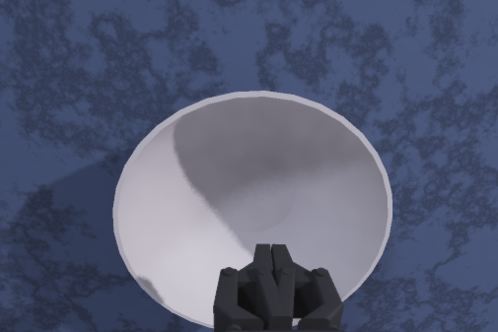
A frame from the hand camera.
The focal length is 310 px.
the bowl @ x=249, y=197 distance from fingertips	4 inches
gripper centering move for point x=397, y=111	Right 4 inches, up 2 inches
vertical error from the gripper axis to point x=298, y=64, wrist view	Up 4 inches
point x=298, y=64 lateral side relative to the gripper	Right
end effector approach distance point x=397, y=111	4 inches
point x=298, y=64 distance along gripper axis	4 inches
